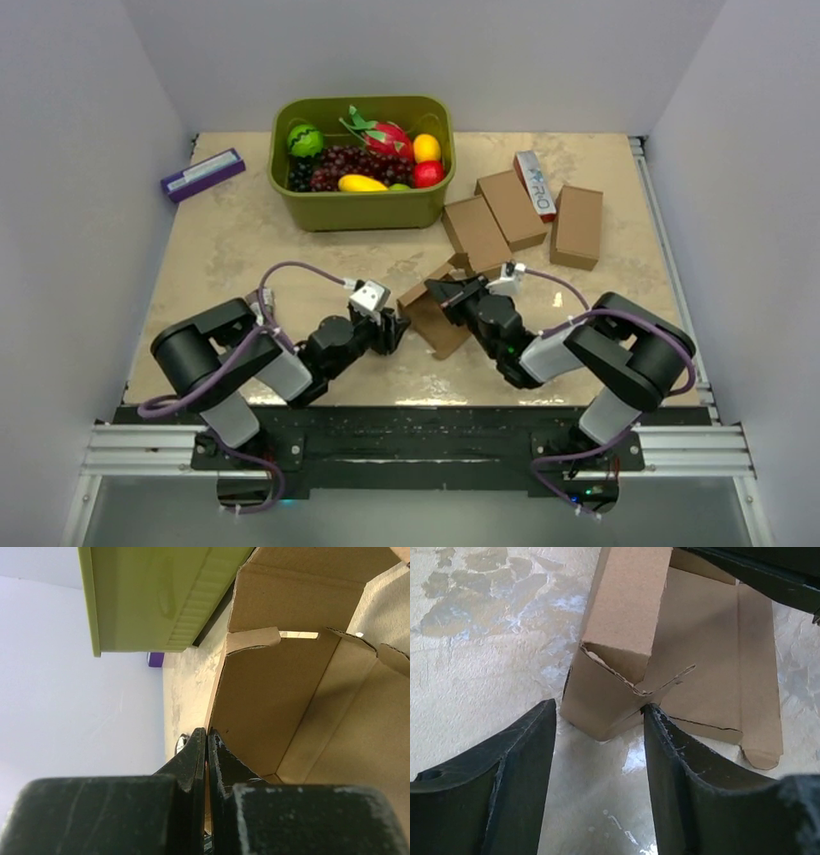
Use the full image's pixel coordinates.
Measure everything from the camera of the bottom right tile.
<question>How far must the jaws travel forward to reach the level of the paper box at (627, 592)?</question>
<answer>14 mm</answer>
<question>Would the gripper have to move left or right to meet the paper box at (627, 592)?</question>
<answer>right</answer>
